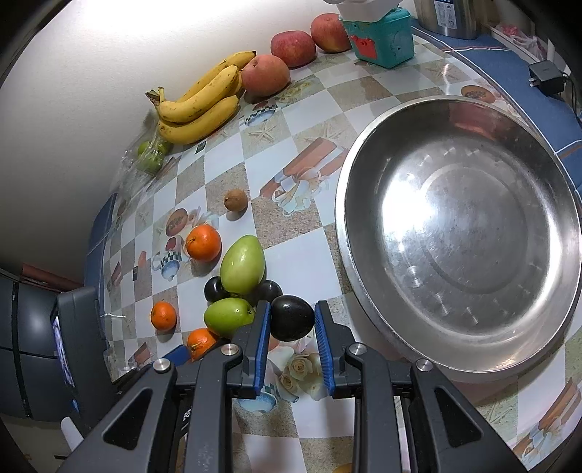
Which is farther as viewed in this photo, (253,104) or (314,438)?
(253,104)

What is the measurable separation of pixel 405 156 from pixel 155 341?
37.7 centimetres

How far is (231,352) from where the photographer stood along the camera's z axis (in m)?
0.076

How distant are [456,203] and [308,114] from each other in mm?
192

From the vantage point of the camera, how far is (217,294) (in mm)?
203

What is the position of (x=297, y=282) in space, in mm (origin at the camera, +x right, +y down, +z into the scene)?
(6, 28, 191)

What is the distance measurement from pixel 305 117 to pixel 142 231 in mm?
327

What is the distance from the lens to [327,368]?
0.075 metres

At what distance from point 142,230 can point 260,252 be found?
0.285 meters

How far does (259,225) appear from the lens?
0.223 m

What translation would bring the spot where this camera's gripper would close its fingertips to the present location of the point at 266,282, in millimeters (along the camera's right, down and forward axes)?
(-20, -10, 53)

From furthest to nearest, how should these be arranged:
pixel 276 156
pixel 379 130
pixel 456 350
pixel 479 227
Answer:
1. pixel 276 156
2. pixel 379 130
3. pixel 479 227
4. pixel 456 350

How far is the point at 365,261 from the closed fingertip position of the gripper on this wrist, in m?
0.061

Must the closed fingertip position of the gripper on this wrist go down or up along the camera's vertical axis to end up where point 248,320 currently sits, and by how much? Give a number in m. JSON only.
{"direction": "down", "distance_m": 0.021}

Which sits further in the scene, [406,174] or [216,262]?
[216,262]

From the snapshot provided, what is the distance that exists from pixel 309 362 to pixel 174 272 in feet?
0.680

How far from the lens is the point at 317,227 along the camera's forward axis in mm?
195

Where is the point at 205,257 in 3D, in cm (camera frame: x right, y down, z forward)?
(-8.8, 0.8, 22.1)

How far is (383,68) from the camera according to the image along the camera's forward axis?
207 millimetres

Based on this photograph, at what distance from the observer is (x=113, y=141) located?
383mm

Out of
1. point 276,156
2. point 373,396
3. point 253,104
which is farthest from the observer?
point 253,104

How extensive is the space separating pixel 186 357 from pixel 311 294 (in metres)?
0.151

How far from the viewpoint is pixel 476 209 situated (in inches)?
5.30

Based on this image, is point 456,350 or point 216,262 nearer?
point 456,350

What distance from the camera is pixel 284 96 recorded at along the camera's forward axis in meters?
0.263

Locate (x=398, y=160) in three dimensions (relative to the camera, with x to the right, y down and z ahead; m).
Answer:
(0.096, -0.080, 0.170)

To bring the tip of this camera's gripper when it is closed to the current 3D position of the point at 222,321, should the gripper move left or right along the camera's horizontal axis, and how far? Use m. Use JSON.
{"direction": "left", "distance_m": 0.059}
